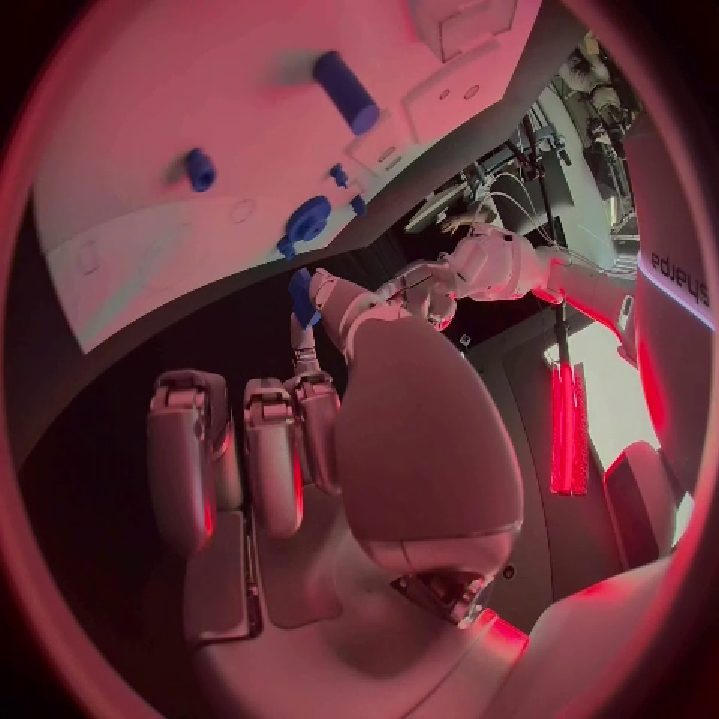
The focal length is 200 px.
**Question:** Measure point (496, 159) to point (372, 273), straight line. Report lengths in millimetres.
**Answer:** roughly 1169 mm

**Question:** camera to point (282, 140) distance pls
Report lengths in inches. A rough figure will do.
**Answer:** Roughly 4 in.

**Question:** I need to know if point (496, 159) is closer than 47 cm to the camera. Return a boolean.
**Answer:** false

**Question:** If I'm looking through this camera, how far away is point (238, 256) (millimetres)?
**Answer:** About 193 mm.

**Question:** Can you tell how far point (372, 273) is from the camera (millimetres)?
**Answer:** Around 1666 mm.

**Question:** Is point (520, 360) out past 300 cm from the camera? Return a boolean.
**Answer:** false

